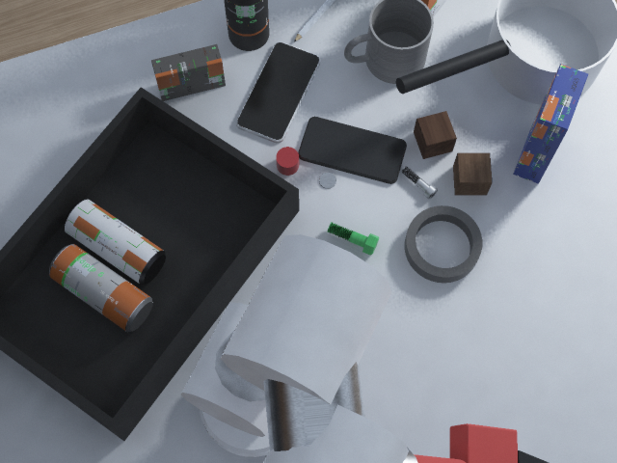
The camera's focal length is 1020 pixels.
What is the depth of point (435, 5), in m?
1.47
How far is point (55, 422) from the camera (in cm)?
128.4
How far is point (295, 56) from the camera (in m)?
1.47
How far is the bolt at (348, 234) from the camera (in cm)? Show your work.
Real size ≈ 6.7 cm
Edge pixels: (329, 227), (375, 246)
Apparent size = √((375 − 329)² + (246 − 227)²) = 50 px
Depth = focal length × real size / apparent size = 1020 × 6.7 / 50 = 136.7 cm
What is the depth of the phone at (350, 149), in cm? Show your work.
Real size ≈ 13.9 cm
Edge pixels: (304, 137), (401, 163)
Apparent size = √((401 − 304)² + (163 − 137)²) = 100 px
Depth = focal length × real size / apparent size = 1020 × 13.9 / 100 = 141.8 cm
